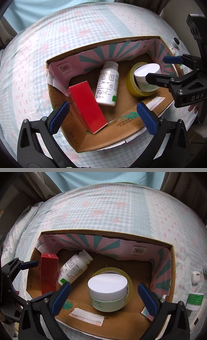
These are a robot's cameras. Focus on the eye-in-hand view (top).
Need the farther of the red carton located at (88, 107) and the yellow tape roll located at (133, 86) from the camera. Tell me briefly.
That would be the yellow tape roll.
0.02 m of clearance, enough for the white pill bottle located at (107, 84)? Reply YES or NO.
NO
